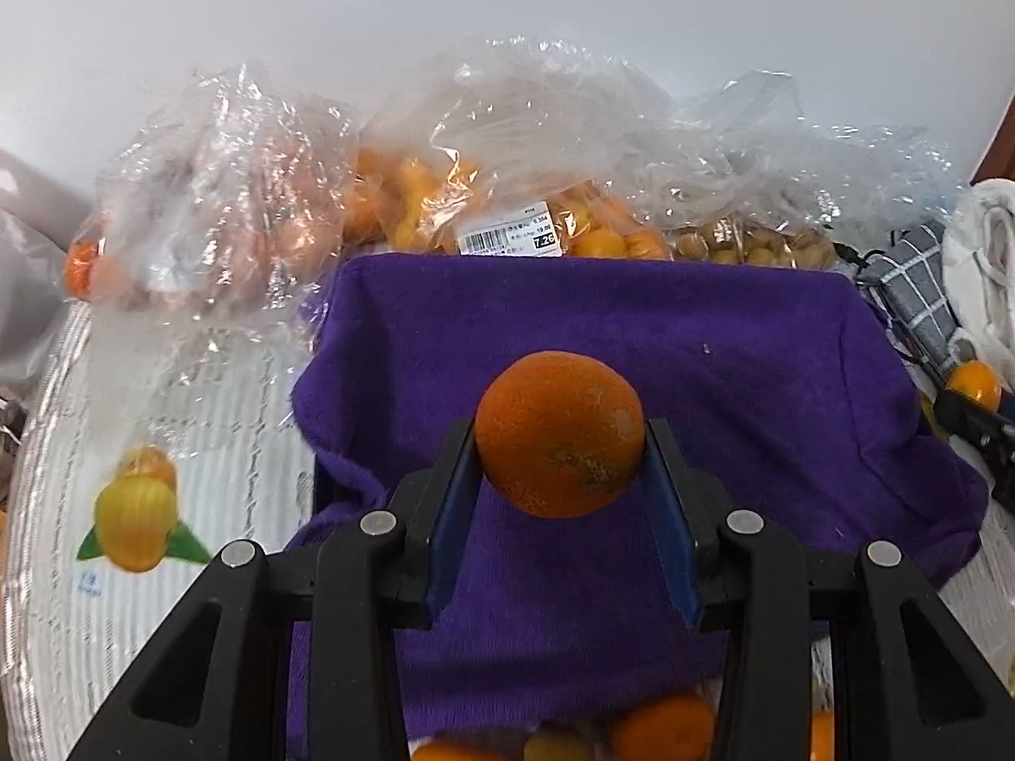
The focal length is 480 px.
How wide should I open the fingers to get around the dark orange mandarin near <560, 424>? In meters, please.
Roughly 0.039 meters
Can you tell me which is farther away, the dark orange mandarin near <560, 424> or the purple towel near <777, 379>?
The purple towel
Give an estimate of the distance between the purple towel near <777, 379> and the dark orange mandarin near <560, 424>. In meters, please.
Roughly 0.216 meters
